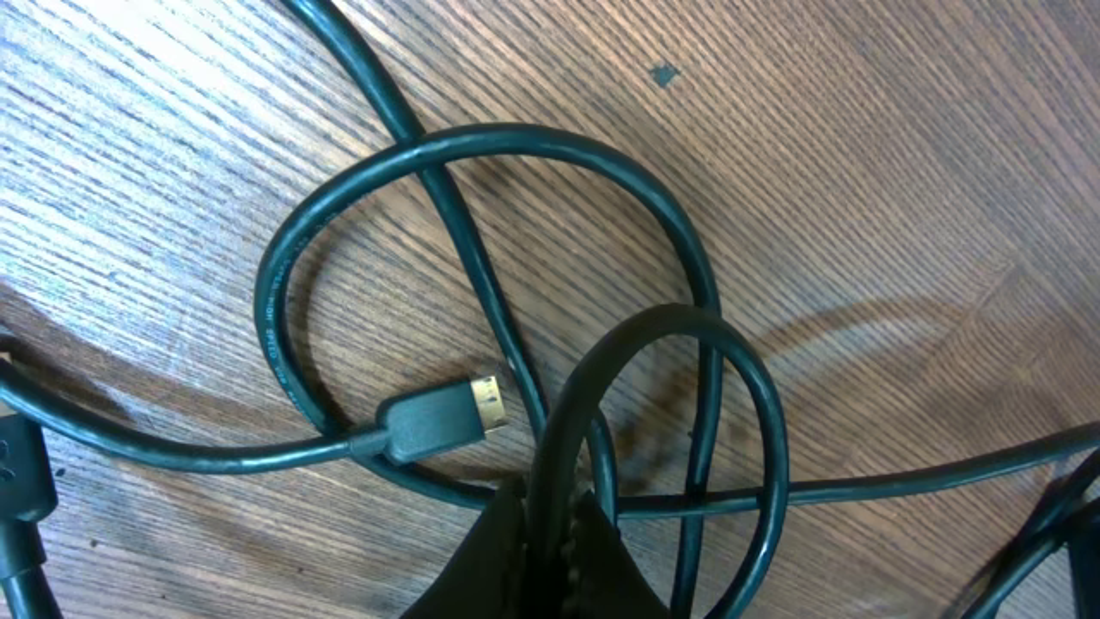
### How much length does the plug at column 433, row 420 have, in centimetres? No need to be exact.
3 cm

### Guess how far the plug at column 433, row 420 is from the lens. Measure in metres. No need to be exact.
0.12 m

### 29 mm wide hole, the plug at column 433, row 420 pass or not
yep

